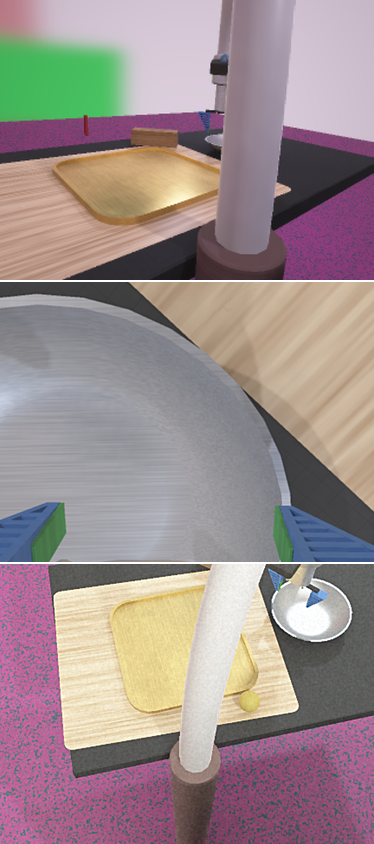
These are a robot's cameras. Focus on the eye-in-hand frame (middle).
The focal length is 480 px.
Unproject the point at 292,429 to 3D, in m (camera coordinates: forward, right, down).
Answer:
(0.195, 0.043, 0.003)

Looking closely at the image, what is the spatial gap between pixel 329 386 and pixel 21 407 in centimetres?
12.1

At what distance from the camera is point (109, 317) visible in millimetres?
156

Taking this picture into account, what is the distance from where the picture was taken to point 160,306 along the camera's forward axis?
7.29 inches

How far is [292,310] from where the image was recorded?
0.184 m

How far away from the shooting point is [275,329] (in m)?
0.186

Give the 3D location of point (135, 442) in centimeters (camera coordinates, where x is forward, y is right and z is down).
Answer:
(19.4, -2.0, 0.8)

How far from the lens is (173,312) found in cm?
18.6

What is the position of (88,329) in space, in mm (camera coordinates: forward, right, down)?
(165, -33, -31)

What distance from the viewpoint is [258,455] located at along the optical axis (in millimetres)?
170

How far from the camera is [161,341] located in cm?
15.9

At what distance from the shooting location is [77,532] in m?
0.204

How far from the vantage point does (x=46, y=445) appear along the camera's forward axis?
0.195m

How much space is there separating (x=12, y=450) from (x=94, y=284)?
72 mm
